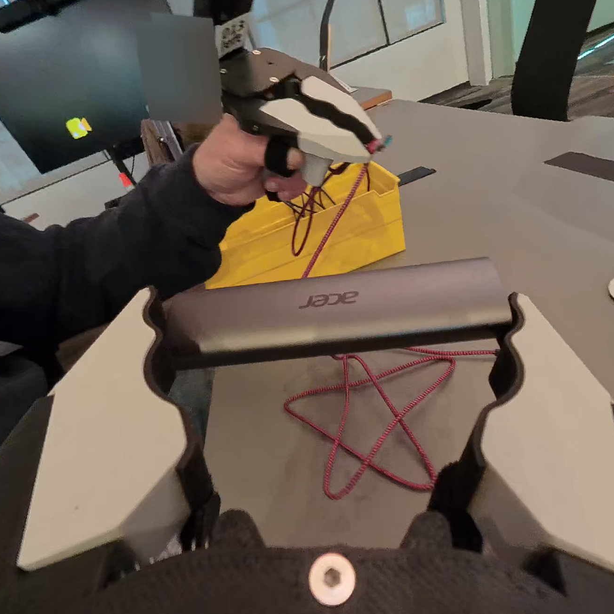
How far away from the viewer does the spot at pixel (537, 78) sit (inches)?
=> 45.3 in
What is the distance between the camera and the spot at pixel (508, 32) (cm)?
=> 431.5 cm
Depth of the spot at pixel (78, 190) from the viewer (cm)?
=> 477.0 cm
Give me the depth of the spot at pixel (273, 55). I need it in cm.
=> 33.7 cm
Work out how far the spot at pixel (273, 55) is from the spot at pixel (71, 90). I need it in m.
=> 3.854 m
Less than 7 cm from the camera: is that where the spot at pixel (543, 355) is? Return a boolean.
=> false
